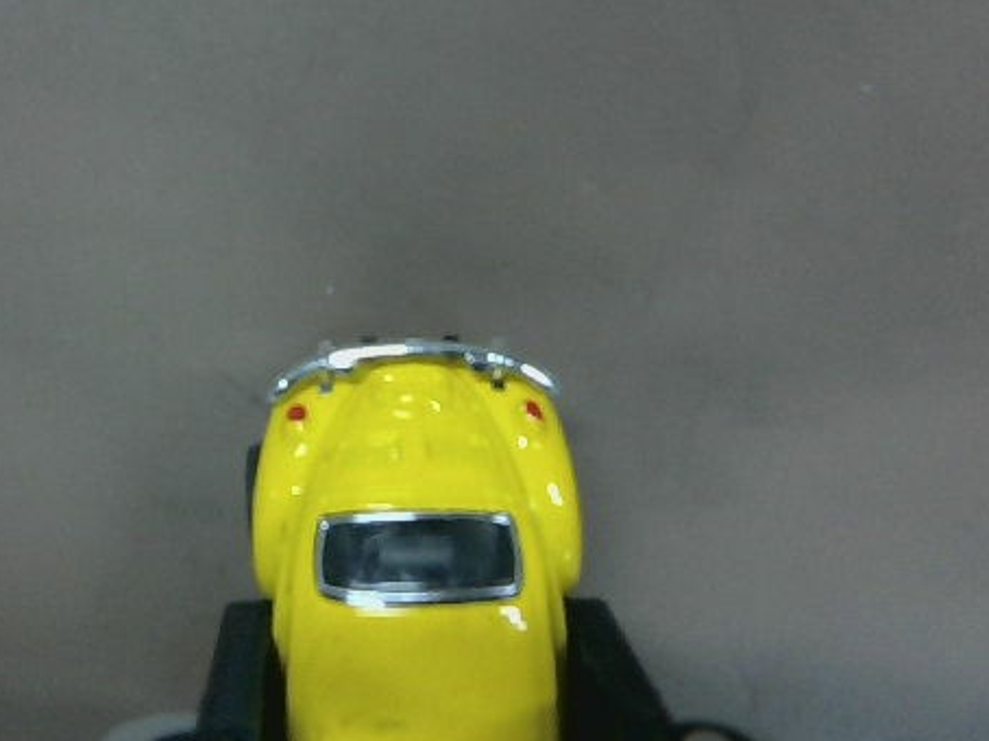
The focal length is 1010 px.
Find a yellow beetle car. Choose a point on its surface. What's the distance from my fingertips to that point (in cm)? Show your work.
Where the fingertips would meet: at (416, 666), depth: about 16.0 cm
Yellow beetle car: at (412, 598), depth: about 13.0 cm
Forward = object depth - fingertip depth = 13.0 - 16.0 = -3.0 cm
Right of the fingertips: about -0.3 cm
Down from the fingertips: about -2.0 cm
Total distance = sqrt(forward^2 + right^2 + down^2) = sqrt((-3.0)^2 + (-0.3)^2 + (-2.0)^2) = 3.6 cm
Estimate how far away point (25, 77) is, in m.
0.188
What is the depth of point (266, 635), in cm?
14.4
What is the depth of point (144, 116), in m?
0.189
